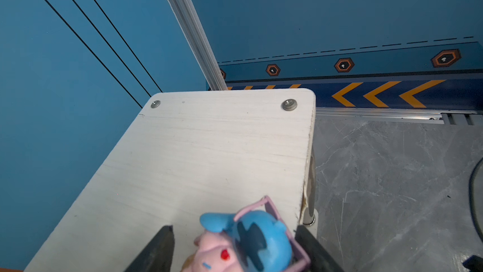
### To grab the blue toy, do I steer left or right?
Right

